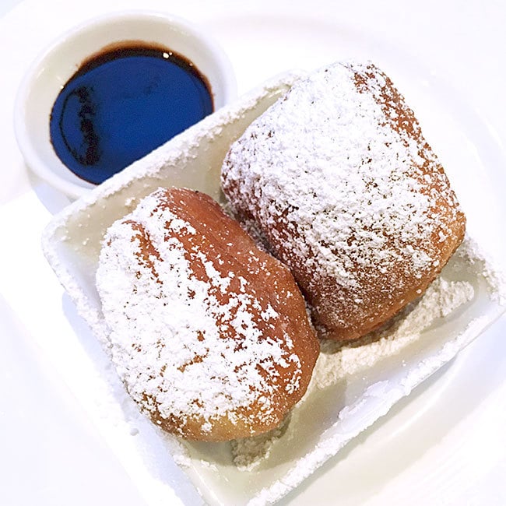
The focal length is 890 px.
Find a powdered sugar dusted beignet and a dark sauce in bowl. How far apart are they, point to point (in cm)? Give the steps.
Powdered sugar dusted beignet: at (346, 196), depth ≈ 23.4 cm
Dark sauce in bowl: at (124, 107), depth ≈ 30.9 cm
Difference across the image ≈ 7.8 cm
Depth difference = 30.9 − 23.4 = 7.5 cm
Straight-line distance = √(difference across the image² + depth difference²) = √(7.8² + 7.5²) = 10.8 cm
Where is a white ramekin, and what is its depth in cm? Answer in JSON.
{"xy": [81, 50], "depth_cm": 30.4}
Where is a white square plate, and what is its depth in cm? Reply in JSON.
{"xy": [339, 368], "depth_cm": 26.2}
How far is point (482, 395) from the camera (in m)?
0.279
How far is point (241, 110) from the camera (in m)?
0.267
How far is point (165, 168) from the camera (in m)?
0.264
